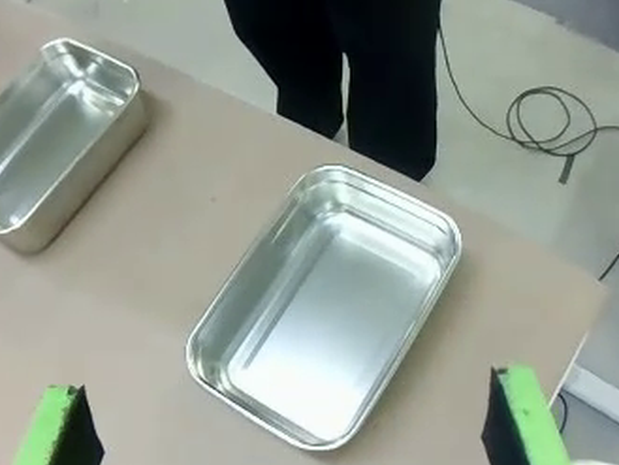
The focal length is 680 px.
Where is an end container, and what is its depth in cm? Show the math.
Pixel: (328, 300)
Edge pixels: (252, 418), (397, 189)
Size in pixels = sqrt((397 - 252)^2 + (418 - 189)^2) = 271 px
Actual size: about 19.0 cm
Distance from the camera = focal length * actual size / size in pixels = 680 * 19.0 / 271 = 47.7 cm
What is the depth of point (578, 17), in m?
1.711
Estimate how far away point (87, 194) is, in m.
0.563
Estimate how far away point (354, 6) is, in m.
0.958
